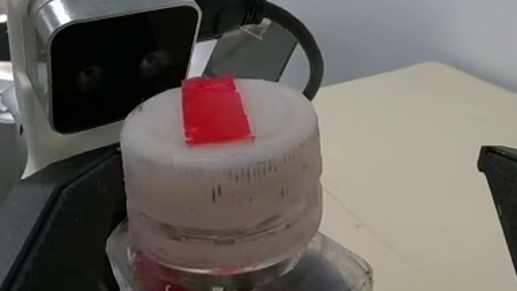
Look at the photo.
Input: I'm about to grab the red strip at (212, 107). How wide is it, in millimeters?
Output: 11
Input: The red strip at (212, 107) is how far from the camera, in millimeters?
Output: 98
